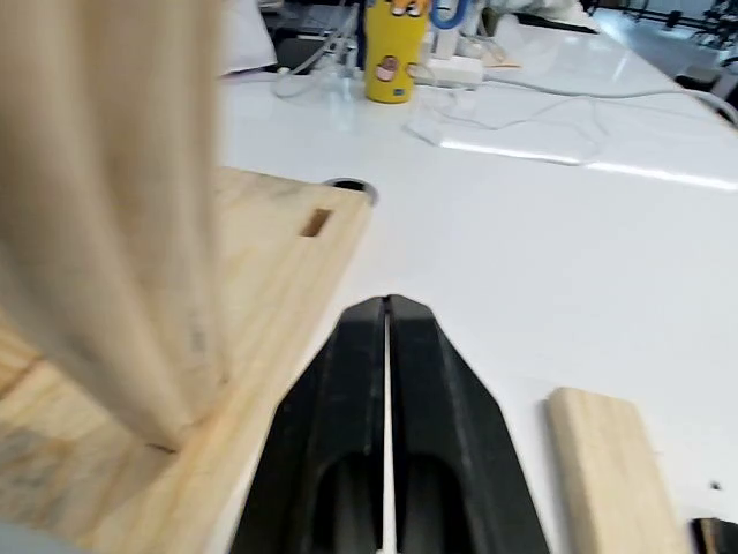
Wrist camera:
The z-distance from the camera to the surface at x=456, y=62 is 0.58m.
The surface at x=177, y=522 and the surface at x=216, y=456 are 0.02m apart.
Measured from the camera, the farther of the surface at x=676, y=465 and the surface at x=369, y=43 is the surface at x=369, y=43.
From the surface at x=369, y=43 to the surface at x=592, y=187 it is 0.34m.
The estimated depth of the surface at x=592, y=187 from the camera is 0.37m.
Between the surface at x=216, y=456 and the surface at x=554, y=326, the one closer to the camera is the surface at x=216, y=456.
